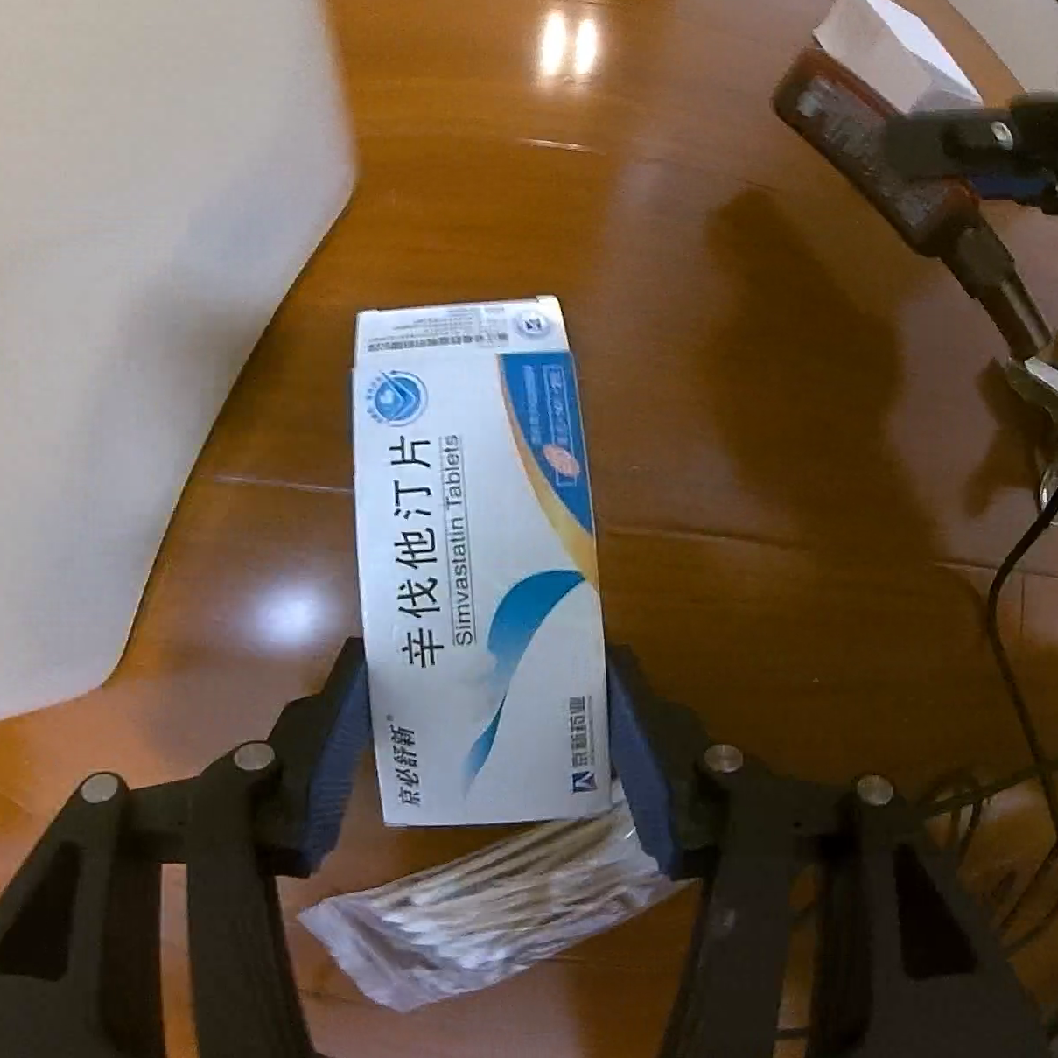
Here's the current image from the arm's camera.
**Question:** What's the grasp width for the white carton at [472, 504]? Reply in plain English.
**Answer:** The span of the white carton at [472, 504] from edge to edge is 5.6 centimetres.

